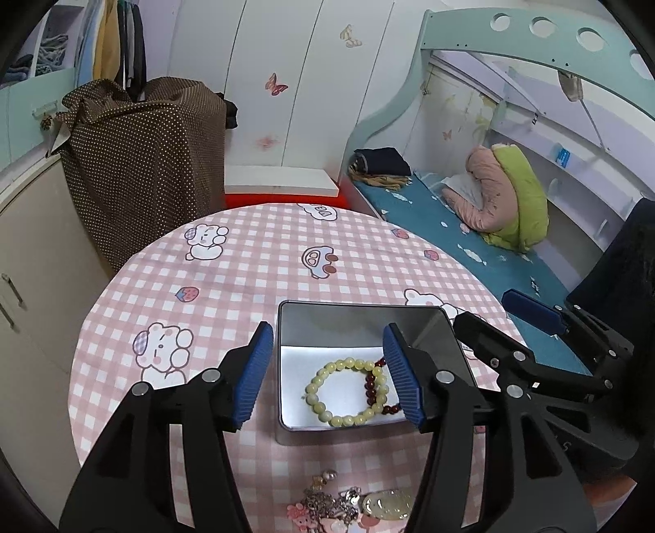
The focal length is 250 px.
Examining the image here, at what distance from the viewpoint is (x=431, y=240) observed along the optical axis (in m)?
1.036

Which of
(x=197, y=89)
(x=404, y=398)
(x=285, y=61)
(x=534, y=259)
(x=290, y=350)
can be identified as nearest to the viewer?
(x=404, y=398)

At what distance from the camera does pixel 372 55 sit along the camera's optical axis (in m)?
1.054

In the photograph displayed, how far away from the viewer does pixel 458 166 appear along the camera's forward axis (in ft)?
5.576

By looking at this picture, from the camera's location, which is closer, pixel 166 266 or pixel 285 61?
pixel 166 266

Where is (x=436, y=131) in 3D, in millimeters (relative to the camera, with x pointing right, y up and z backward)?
(762, 925, -1473)

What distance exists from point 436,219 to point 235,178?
3.514 feet

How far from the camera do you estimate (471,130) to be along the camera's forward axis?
4.920 ft

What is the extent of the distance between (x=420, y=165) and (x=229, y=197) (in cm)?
130.8

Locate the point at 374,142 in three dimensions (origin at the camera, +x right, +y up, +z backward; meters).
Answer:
(0.296, 0.764, -1.445)

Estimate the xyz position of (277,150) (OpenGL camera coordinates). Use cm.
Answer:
(-29.6, 66.4, -134.8)

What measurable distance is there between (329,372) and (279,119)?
1.386 metres

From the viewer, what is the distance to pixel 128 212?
596mm

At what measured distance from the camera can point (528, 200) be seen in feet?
3.413

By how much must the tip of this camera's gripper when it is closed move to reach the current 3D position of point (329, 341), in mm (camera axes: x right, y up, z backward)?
(2, -36, -90)

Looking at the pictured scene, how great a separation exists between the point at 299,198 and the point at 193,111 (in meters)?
0.751

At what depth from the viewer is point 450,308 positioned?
0.310 meters

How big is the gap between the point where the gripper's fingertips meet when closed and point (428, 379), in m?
0.065

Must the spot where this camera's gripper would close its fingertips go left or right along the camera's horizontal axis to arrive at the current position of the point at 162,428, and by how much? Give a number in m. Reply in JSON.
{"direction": "left", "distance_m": 0.054}

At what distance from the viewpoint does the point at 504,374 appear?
83 millimetres

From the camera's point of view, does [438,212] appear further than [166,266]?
Yes

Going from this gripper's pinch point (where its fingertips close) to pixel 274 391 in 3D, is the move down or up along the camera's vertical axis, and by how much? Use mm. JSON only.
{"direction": "down", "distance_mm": 72}

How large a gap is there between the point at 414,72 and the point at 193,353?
5.569 ft

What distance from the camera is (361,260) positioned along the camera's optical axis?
349mm

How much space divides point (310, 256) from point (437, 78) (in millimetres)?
1650

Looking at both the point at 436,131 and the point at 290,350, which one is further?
the point at 436,131

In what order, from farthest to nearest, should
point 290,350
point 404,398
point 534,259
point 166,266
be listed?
point 534,259, point 166,266, point 290,350, point 404,398
